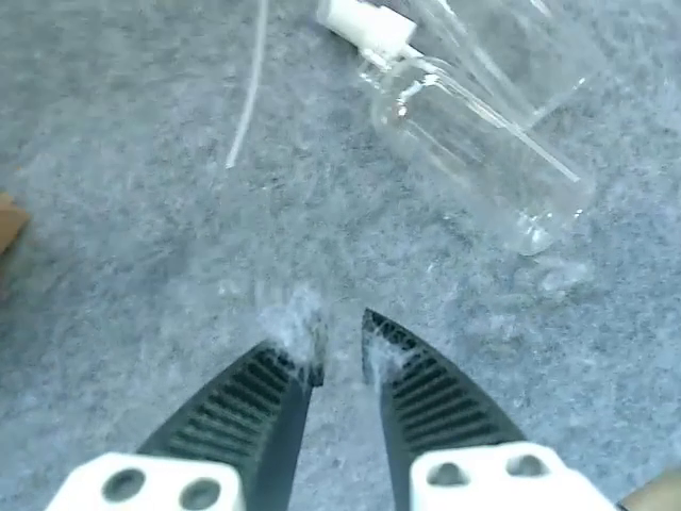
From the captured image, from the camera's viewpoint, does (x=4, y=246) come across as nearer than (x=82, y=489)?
No

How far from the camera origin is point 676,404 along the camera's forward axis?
0.23 m

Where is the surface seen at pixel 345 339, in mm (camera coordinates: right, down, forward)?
(2, 39, 224)

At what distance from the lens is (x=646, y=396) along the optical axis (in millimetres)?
224

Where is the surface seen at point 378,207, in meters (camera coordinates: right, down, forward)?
(0.018, -0.023, 0.224)

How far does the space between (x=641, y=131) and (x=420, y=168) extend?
105 mm

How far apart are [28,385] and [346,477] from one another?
0.503 ft

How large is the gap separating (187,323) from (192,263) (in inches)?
1.09

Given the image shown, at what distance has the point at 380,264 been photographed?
8.83 inches

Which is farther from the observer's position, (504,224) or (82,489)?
(504,224)

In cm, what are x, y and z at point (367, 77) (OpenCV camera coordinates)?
(1.3, -8.3, 22.5)

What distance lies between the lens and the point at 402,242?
22.4 cm

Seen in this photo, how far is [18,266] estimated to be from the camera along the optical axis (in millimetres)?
223

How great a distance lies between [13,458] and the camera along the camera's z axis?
0.22 meters

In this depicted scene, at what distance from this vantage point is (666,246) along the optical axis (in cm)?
22.5

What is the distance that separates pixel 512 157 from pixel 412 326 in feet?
0.30

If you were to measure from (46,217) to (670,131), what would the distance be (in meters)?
0.29

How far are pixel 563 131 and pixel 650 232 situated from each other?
0.06 metres

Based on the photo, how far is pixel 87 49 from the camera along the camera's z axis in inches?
8.82

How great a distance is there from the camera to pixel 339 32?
222 mm
